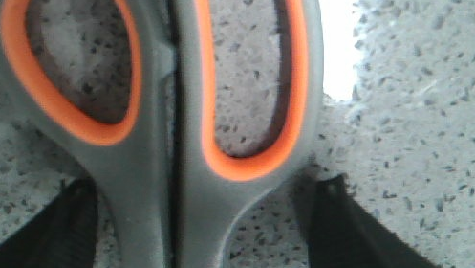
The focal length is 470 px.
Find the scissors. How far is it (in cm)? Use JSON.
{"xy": [172, 240], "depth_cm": 12.1}
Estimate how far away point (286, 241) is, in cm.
13.0
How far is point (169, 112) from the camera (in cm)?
12.1
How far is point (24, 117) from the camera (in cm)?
12.5
